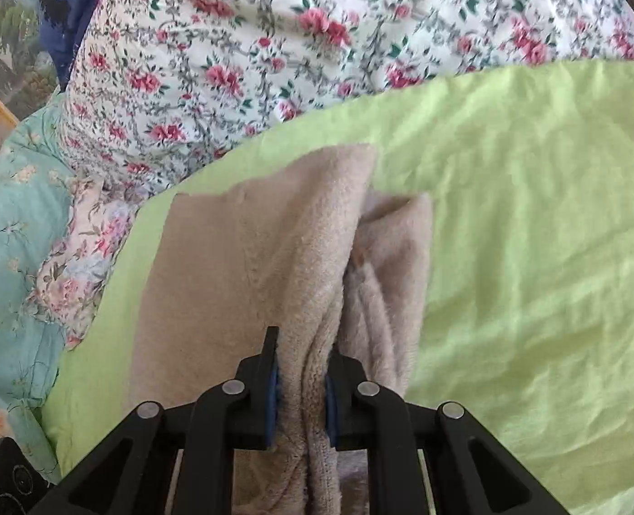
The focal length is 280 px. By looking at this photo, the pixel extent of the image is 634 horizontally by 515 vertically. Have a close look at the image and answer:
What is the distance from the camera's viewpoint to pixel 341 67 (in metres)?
0.251

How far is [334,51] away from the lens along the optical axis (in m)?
0.234

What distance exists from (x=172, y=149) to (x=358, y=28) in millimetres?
354

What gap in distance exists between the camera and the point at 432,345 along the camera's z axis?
14.6cm

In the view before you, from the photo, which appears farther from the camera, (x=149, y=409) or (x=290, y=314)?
(x=290, y=314)

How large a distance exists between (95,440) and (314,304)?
1.601ft

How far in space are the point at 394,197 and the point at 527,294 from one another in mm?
105

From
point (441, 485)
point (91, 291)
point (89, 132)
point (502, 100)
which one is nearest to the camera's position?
point (441, 485)

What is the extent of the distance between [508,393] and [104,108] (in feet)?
1.961

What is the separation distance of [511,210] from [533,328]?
7.1 centimetres

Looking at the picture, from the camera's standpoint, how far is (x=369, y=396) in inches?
2.90

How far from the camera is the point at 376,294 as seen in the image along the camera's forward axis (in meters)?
0.146

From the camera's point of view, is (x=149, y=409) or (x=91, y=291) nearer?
(x=149, y=409)

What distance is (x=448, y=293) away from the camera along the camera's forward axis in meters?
0.152

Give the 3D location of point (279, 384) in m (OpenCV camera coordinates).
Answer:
(-0.013, 0.045, 0.091)

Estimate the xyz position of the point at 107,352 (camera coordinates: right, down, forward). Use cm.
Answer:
(-37.7, 17.1, 38.0)

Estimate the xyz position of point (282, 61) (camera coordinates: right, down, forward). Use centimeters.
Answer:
(-3.4, -21.9, 25.6)

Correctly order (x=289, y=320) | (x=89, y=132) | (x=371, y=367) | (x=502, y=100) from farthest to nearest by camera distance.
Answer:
(x=89, y=132) → (x=502, y=100) → (x=371, y=367) → (x=289, y=320)

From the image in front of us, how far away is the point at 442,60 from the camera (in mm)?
212

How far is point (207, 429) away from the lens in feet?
0.189

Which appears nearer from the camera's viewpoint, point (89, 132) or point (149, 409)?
point (149, 409)

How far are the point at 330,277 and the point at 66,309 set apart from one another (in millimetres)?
738

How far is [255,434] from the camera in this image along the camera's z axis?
0.206 feet
